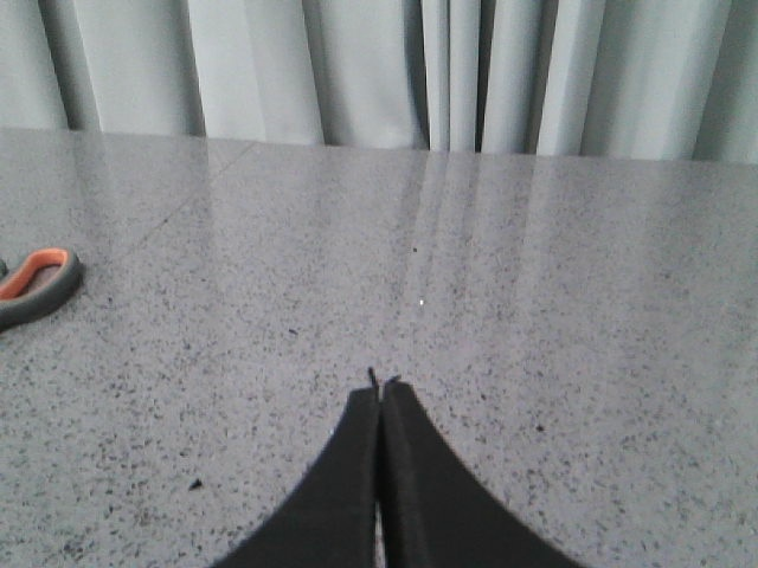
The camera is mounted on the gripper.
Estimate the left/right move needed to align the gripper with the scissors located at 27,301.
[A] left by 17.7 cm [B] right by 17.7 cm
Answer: A
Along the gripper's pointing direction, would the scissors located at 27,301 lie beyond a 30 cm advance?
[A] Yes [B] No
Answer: B
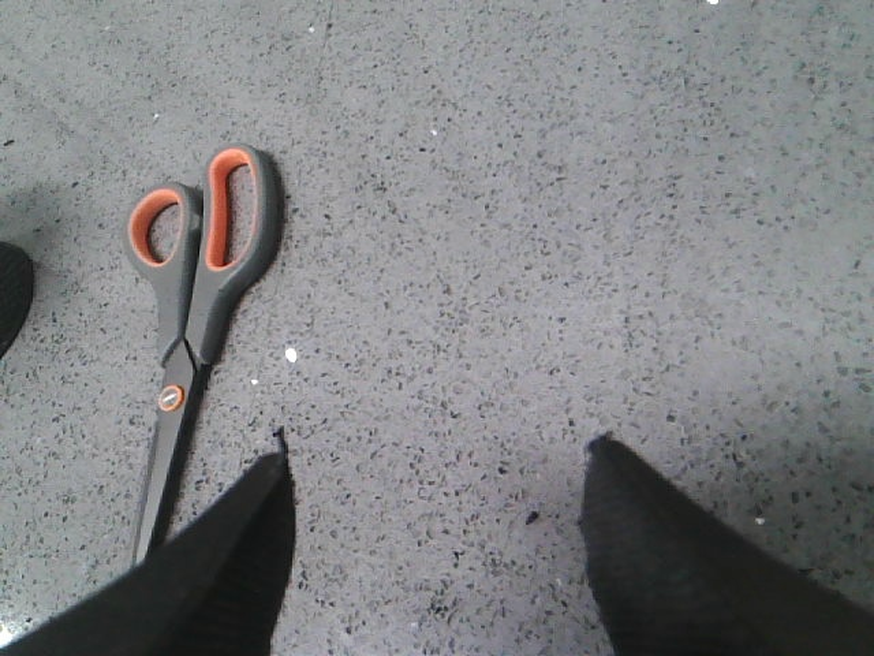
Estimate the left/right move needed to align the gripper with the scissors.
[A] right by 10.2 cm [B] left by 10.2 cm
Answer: B
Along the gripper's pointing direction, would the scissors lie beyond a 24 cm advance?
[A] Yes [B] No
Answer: B
